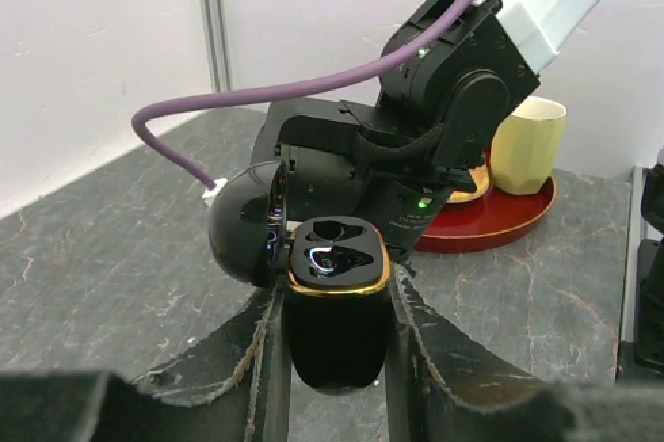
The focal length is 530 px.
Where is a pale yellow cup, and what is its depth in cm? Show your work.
Pixel: (527, 136)
Edges: (511, 192), (540, 97)
Size in the image = √((540 - 511)² + (192 - 97)²) = 99 px
Actual size ≈ 12.5 cm
Depth = focal length × actual size / size in the image = 530 × 12.5 / 99 = 66.9 cm
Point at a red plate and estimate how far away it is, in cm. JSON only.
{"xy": [495, 220], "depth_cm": 64.5}
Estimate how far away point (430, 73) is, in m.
0.28
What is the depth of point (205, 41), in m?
0.96
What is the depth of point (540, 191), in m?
0.69
